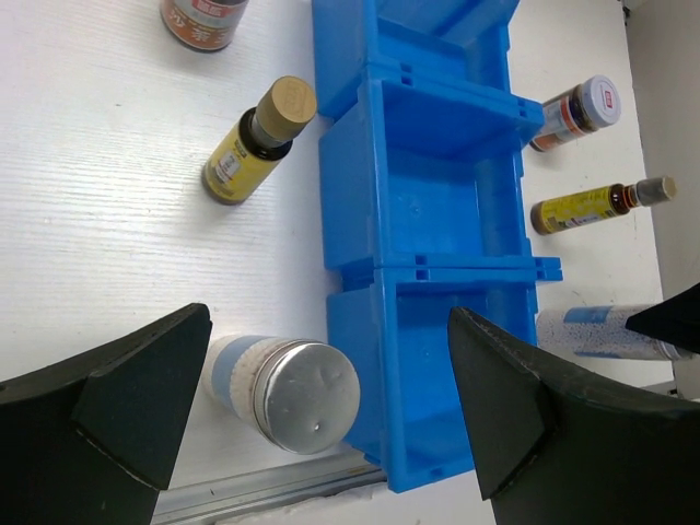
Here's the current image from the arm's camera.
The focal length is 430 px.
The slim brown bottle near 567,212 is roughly 3.5 cm across.
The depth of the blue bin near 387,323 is 29.6 cm.
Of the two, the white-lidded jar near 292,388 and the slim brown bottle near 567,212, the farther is the slim brown bottle.
